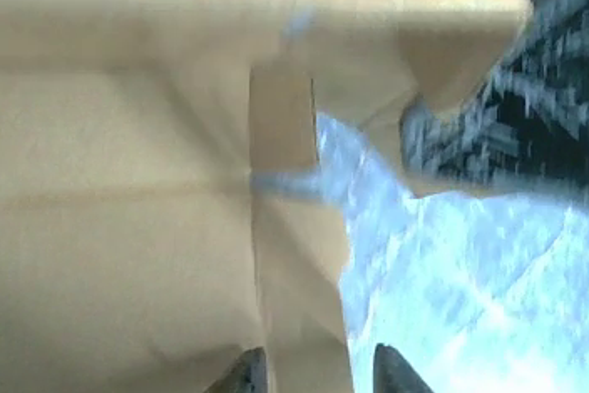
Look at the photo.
gripper lateral delta to the cardboard at pixel (42, 74)	Left: 5.6 centimeters
approach-axis distance from the fingertips to the cardboard at pixel (42, 74)	3.8 centimeters
